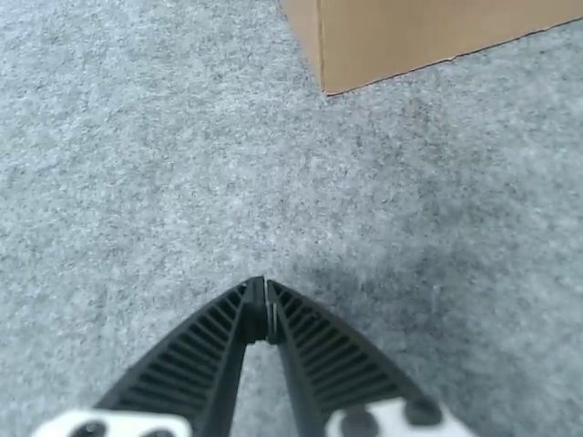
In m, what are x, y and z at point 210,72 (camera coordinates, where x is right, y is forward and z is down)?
(-0.043, 0.223, -0.079)

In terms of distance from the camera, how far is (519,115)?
0.19 metres

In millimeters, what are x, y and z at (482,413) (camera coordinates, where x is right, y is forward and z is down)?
(67, 144, 69)

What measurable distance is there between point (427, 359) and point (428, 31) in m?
0.14

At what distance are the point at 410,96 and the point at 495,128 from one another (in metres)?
0.04

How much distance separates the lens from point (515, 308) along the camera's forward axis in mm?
158

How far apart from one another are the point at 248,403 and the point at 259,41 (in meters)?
0.18

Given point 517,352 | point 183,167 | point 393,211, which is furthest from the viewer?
point 183,167

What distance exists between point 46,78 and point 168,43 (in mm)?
72

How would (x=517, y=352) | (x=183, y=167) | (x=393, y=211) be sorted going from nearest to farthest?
(x=517, y=352), (x=393, y=211), (x=183, y=167)

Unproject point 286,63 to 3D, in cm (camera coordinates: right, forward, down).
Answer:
(-0.2, 22.1, -8.3)

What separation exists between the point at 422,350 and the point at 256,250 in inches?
3.03

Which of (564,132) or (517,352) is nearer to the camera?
(517,352)

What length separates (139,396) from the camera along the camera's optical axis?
0.265ft

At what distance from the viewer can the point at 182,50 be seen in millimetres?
232

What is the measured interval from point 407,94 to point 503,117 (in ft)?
0.15

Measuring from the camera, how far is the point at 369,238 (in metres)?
0.17

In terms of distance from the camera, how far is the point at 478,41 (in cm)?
20.6

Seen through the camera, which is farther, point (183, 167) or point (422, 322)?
point (183, 167)

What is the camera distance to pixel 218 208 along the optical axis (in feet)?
0.62

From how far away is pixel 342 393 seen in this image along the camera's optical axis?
0.08 metres

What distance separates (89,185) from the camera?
201 mm

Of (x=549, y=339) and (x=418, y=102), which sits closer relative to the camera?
(x=549, y=339)
